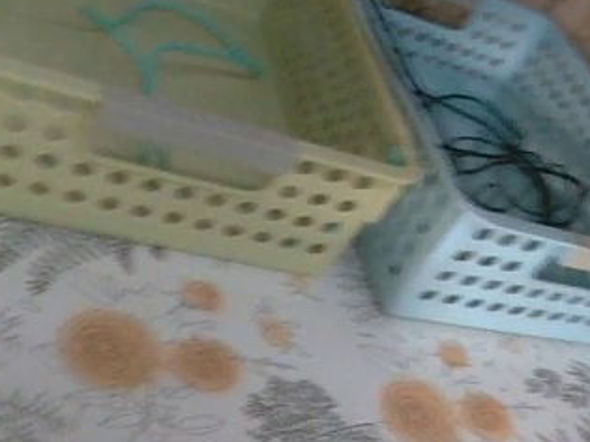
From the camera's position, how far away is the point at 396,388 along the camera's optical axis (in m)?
0.345

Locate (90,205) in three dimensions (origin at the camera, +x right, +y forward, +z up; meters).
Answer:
(-0.088, 0.316, 0.007)

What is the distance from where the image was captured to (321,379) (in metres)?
0.329

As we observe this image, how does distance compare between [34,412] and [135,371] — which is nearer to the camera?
[34,412]

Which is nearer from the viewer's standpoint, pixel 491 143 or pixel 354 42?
pixel 354 42

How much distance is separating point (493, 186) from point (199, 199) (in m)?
0.279

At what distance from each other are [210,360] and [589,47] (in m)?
0.568

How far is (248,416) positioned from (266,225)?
91 millimetres

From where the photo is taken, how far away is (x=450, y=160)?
53.2 cm

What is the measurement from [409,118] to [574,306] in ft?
0.458

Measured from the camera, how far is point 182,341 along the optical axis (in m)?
0.310

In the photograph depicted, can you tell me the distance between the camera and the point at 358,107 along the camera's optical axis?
392 millimetres

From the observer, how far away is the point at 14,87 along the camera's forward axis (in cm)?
26.7

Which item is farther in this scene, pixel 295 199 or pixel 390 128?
pixel 390 128

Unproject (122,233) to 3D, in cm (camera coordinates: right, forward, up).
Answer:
(-7.9, 33.3, -0.6)

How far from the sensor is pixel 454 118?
23.14 inches

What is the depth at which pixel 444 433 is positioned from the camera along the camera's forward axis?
33.6 cm
